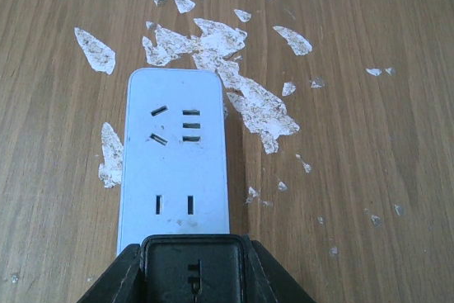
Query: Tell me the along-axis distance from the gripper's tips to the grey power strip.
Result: 4.8 centimetres
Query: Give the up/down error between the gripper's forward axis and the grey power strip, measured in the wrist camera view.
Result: 0.8 centimetres up
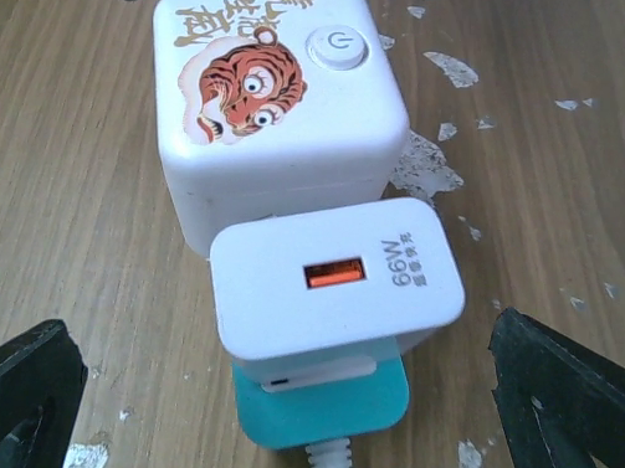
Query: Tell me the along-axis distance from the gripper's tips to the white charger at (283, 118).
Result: 2.9 centimetres
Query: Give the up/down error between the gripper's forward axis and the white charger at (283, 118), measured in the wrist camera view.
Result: 3.7 centimetres up
